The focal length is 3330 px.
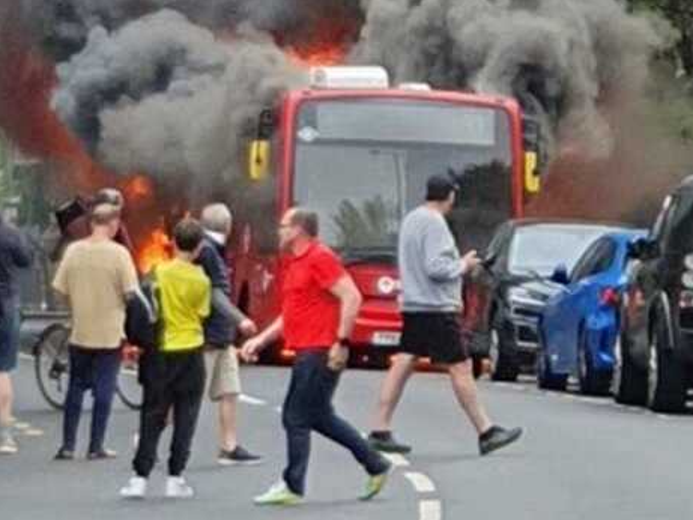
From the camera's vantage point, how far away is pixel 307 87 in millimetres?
38723

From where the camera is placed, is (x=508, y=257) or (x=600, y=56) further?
(x=600, y=56)

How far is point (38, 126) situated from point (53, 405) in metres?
25.5

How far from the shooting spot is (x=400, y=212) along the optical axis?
117ft

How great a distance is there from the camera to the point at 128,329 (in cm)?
1974

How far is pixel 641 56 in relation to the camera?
47.5m

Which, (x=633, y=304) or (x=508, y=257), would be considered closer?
(x=633, y=304)

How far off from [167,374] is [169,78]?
2903 centimetres

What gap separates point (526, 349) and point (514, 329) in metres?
0.28

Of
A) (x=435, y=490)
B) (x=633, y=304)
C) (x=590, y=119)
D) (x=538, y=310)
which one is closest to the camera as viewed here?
(x=435, y=490)

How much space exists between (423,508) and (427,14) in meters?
30.4

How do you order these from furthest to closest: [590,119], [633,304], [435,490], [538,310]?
[590,119] > [538,310] > [633,304] > [435,490]

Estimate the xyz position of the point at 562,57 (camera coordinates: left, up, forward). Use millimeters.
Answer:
(-3027, 2827, 46557)

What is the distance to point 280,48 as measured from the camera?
48819mm

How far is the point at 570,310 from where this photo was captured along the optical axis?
3079cm

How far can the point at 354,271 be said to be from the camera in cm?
3562

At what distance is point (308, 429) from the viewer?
18734 mm

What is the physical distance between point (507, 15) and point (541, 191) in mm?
4537

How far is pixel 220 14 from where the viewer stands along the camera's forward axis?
50135 mm

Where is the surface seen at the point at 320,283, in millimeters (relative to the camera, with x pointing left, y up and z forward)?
(144, -131, 18703)

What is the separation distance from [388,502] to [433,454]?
322 cm

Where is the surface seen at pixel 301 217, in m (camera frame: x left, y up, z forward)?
(0.26, 0.24, 18.84)

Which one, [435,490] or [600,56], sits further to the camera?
[600,56]
